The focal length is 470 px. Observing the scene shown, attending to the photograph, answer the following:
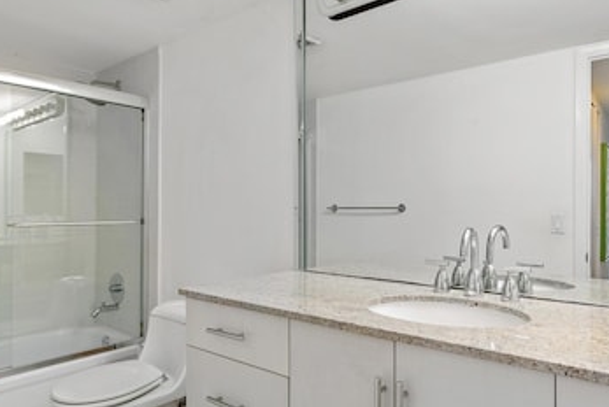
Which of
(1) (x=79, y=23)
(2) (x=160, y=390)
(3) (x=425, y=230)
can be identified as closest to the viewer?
(3) (x=425, y=230)

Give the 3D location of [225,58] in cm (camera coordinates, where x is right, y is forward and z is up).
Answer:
(-40, 239, 73)

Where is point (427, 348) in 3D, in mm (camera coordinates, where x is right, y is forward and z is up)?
(267, 994, -316)

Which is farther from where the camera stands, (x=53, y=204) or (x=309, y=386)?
(x=53, y=204)

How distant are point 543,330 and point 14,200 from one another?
2759 millimetres

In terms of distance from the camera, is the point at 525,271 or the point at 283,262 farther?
the point at 283,262

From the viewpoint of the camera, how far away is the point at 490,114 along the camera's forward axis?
58.9 inches

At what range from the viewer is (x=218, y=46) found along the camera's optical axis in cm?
243

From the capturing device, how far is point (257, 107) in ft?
7.38

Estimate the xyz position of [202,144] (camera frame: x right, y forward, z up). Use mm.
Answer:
(-544, 2522, 309)

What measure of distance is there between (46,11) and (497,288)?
7.74 ft

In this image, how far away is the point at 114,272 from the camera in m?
2.98

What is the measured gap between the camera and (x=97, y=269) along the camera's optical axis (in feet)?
9.90

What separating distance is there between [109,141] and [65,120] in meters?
0.27

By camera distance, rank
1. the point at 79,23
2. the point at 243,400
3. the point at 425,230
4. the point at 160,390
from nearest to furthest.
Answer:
the point at 243,400
the point at 425,230
the point at 160,390
the point at 79,23

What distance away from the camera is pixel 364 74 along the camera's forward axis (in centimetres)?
190

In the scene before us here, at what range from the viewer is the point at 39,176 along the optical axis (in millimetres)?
2818

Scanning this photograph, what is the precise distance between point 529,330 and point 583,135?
2.09 ft

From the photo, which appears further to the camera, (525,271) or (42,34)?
(42,34)

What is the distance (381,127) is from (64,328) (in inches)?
91.7

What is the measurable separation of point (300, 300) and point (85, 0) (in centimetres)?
178

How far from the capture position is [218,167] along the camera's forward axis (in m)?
2.43

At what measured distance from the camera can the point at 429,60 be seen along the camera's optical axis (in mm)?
1663
